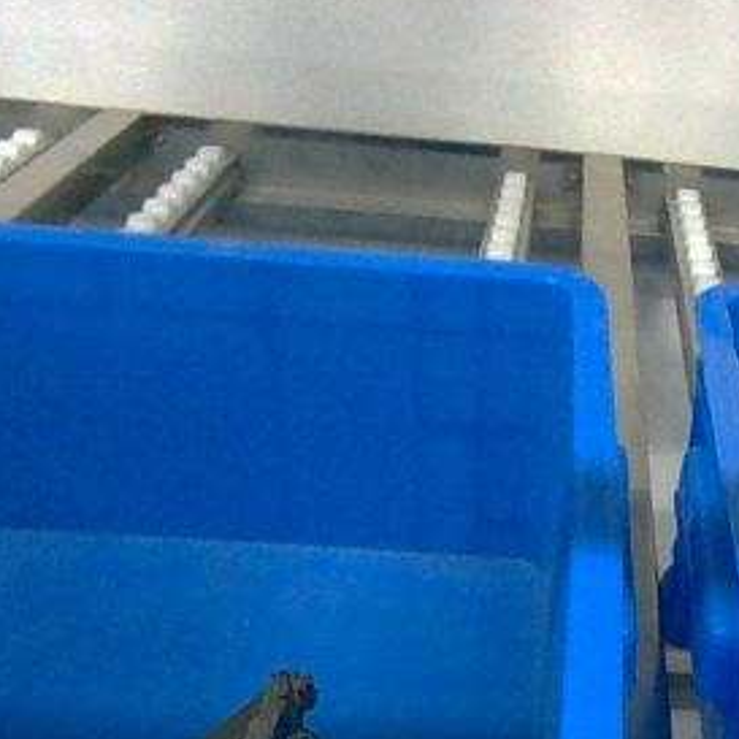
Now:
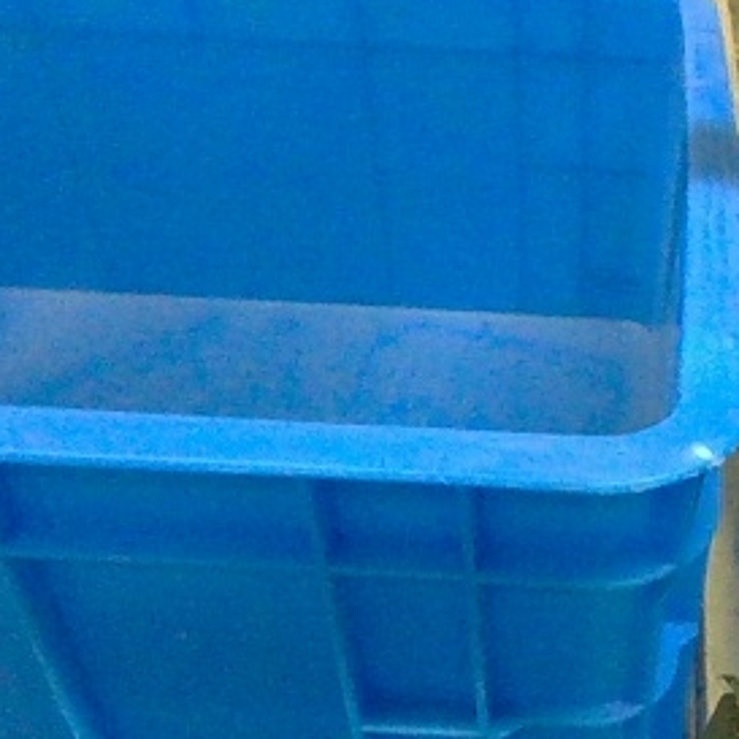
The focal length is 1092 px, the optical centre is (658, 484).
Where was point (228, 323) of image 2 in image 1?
[123, 561]
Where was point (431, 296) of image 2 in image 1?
[328, 533]
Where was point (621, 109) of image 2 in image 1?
[515, 378]
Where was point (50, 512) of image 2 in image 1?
out of view
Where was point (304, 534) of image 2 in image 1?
out of view
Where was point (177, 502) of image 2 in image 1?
out of view
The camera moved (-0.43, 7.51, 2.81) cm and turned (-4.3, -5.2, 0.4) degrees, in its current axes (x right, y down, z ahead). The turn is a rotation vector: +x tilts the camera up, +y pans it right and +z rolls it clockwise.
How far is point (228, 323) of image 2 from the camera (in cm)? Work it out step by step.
Same point in image 1: (123, 561)
Lens distortion: small
Corrected for the turn = (123, 561) rotated by (4.3, 5.2, -0.4) degrees = (242, 481)
Disparity in y = 481 - 323 = 158 px
Pixels from centre = 481 - 484 = -3 px
Depth = (focal length * move down - pixels from centre * move ahead) / disparity = (1092 * 7.51 - (-3) * 2.81) / 158 = (8200.92 - (-8.43)) / 158 = 8209.35 / 158 = 52.0 cm
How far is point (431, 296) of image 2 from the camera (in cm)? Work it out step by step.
Same point in image 1: (328, 533)
Lens distortion: small
Corrected for the turn = (328, 533) rotated by (4.3, 5.2, -0.4) degrees = (434, 453)
Disparity in y = 453 - 296 = 157 px
Pixels from centre = 453 - 484 = -31 px
Depth = (focal length * move down - pixels from centre * move ahead) / disparity = (1092 * 7.51 - (-31) * 2.81) / 157 = (8200.92 - (-87.11)) / 157 = 8288.03 / 157 = 52.8 cm
